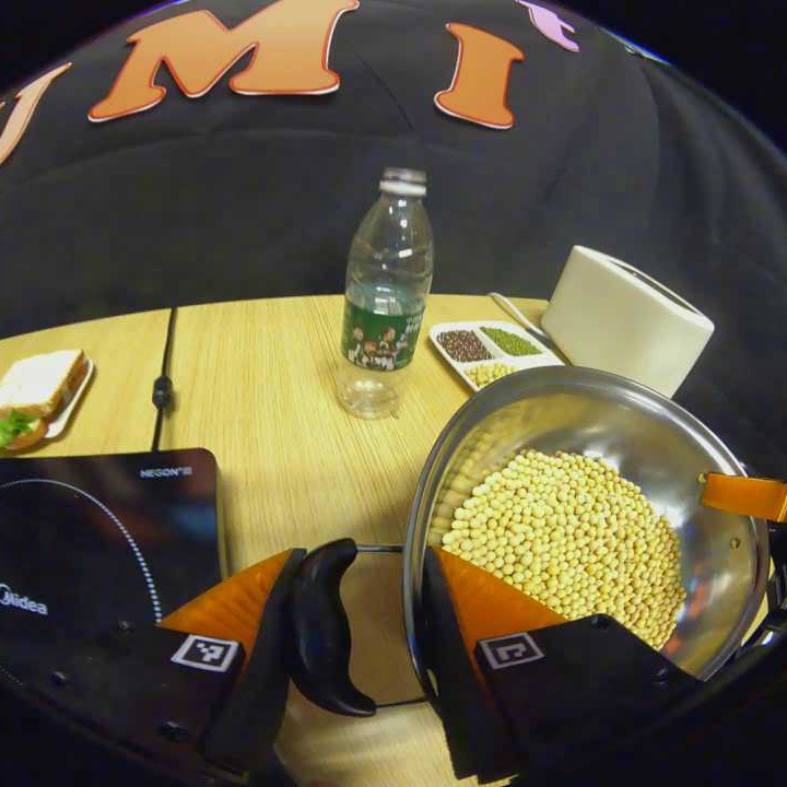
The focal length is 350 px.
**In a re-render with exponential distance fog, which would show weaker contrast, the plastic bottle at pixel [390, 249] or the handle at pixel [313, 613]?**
the plastic bottle

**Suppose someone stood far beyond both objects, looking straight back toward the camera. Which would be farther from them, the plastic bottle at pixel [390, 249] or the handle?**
the handle

